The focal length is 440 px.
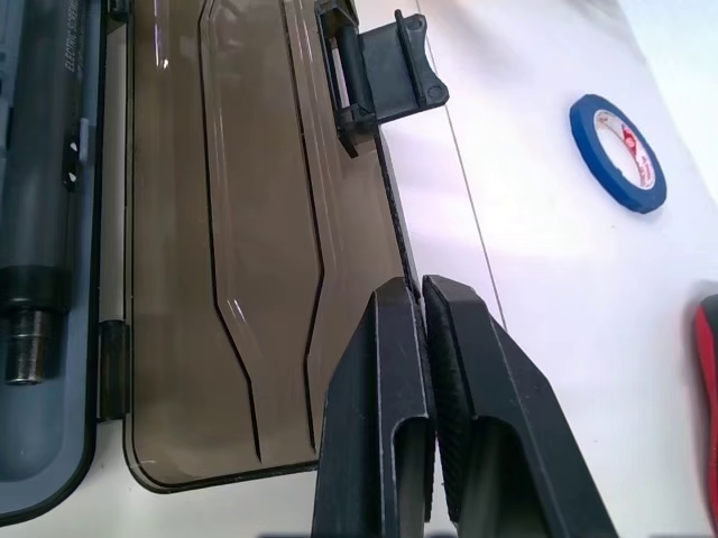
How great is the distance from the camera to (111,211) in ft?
0.453

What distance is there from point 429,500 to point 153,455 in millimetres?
88

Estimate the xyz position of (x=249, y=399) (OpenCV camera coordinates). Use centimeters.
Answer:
(-2.8, 3.6, 12.2)

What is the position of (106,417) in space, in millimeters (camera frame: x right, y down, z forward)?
(-66, 40, 118)

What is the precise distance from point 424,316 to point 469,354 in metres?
0.018

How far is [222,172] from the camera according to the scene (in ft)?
0.469

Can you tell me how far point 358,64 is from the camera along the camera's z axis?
123 millimetres

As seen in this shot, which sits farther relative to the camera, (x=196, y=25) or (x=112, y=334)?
(x=196, y=25)

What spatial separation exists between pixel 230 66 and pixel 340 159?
0.196 ft

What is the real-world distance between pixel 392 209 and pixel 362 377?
64 mm

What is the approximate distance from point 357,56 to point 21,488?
0.469ft

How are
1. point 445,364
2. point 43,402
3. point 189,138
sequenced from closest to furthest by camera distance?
point 445,364 → point 43,402 → point 189,138

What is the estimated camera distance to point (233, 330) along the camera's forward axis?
0.129 meters

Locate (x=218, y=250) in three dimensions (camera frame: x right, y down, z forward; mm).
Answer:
(-41, -5, 136)

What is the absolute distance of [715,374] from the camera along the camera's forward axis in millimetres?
285

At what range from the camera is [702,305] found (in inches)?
13.09

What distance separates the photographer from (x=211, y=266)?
5.30 inches

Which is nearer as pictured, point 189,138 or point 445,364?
point 445,364

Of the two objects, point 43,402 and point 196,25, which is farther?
point 196,25

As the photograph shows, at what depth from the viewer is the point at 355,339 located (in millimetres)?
73

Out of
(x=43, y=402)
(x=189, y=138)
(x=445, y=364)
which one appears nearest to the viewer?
(x=445, y=364)

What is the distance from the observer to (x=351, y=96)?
0.402 feet

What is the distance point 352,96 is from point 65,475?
0.405ft
